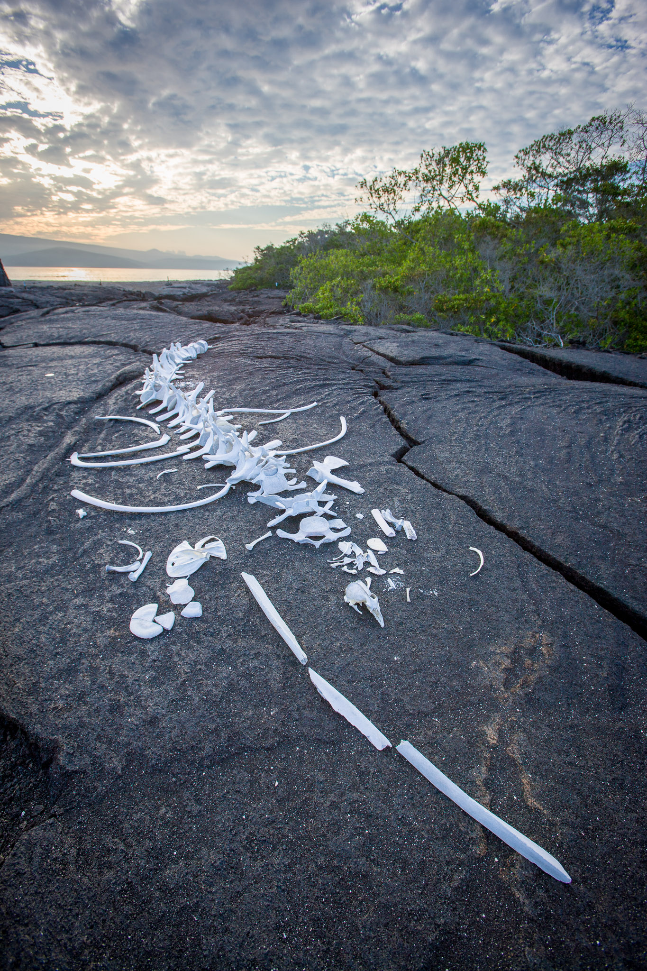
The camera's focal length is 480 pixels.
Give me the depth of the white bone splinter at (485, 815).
92.5 centimetres.
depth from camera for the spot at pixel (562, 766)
101.6 centimetres.
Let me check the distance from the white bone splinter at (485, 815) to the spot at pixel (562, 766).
21.9 centimetres.
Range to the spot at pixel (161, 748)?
101.7 centimetres.
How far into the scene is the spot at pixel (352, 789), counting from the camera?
96.4 centimetres.
